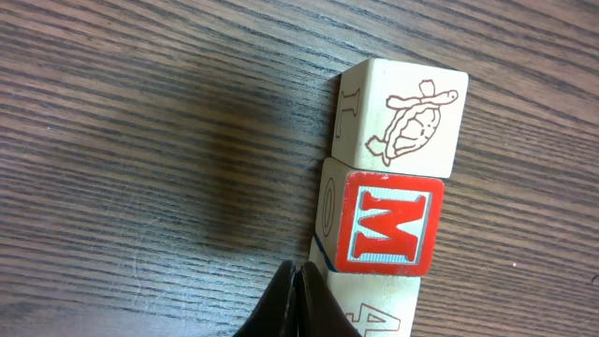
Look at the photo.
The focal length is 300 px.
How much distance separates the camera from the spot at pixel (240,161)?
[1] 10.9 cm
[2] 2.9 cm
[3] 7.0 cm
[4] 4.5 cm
1
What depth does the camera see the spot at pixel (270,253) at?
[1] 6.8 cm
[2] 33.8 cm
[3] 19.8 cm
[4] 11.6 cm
4
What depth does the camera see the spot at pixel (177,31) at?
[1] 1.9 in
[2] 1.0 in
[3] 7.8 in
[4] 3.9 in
4
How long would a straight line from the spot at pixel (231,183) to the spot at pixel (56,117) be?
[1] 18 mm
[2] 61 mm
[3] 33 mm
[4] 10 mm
2
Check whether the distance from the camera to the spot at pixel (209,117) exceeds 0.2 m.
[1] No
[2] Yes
1
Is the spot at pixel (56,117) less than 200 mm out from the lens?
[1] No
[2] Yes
2
